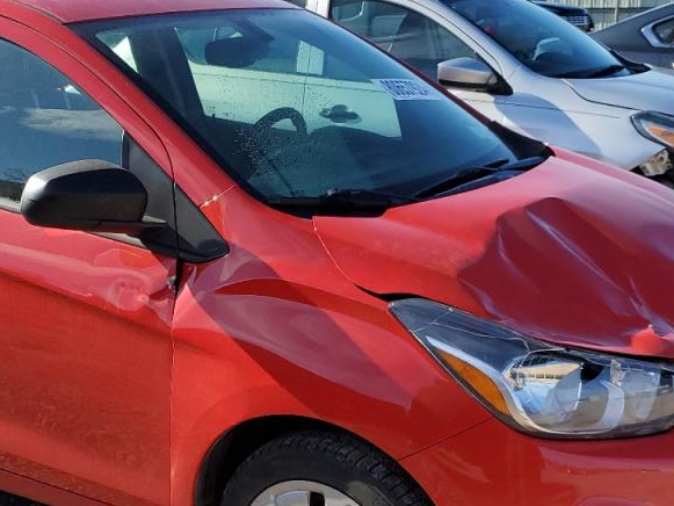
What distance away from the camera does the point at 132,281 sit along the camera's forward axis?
3.03 meters

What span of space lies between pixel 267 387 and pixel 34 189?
30.2 inches

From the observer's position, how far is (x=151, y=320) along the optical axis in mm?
2991

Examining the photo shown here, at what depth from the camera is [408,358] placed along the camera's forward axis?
8.87 ft

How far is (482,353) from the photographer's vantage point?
2.69 metres

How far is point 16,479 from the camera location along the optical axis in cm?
342

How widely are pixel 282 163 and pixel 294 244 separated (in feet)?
1.24

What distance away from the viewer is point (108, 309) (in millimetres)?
3058

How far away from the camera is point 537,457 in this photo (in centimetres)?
262

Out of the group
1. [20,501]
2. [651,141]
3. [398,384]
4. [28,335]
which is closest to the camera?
[398,384]

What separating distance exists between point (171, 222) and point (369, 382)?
2.31 ft

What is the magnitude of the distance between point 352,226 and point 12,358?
109 centimetres

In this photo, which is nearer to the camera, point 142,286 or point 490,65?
point 142,286

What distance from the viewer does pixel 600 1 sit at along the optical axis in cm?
2530

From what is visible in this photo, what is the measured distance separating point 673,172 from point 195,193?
161 inches

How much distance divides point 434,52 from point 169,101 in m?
4.36

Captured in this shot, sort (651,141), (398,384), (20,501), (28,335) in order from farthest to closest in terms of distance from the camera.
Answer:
(651,141), (20,501), (28,335), (398,384)

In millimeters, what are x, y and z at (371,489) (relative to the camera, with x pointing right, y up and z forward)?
(82, -558, 2713)

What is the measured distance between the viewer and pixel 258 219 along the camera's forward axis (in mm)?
2944

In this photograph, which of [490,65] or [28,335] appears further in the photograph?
[490,65]

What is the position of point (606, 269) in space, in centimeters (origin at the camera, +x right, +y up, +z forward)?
(69, -5, 304)

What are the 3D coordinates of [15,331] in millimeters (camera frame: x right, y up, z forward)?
(-917, -222, 3236)

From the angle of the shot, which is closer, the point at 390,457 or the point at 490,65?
the point at 390,457
